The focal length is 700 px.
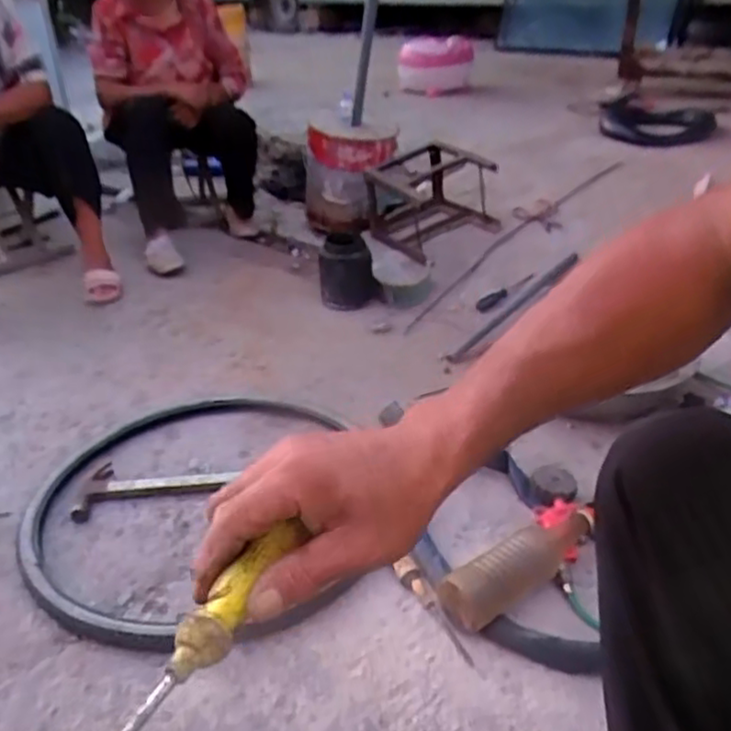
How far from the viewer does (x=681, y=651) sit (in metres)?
0.524

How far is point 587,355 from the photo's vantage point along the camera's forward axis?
403mm

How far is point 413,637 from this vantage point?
933 millimetres

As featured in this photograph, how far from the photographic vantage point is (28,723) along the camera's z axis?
2.666ft

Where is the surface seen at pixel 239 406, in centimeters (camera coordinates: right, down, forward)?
(-25.2, 8.2, 139.4)

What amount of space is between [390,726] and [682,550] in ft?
1.477

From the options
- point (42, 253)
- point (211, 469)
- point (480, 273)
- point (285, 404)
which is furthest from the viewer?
point (42, 253)

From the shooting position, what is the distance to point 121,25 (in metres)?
2.051

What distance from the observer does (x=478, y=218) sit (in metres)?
2.142

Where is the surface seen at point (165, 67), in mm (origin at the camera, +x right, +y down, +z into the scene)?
(-612, -913, 2140)

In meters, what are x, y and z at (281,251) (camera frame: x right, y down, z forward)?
(-0.277, -0.377, 2.300)

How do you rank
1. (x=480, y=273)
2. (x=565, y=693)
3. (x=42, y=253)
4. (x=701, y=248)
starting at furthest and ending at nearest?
(x=42, y=253), (x=480, y=273), (x=565, y=693), (x=701, y=248)

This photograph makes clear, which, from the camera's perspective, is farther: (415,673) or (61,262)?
(61,262)

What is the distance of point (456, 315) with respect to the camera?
5.604 feet

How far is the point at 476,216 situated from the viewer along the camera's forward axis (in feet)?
7.032

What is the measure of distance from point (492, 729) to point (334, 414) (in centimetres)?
69.9

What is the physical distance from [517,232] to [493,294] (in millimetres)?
399

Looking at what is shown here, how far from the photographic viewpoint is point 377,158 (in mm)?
2330

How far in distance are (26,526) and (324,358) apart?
677mm

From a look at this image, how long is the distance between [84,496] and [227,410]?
0.327 m

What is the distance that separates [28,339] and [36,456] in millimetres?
596

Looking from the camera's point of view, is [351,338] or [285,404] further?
[351,338]

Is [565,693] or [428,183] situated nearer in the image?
[565,693]
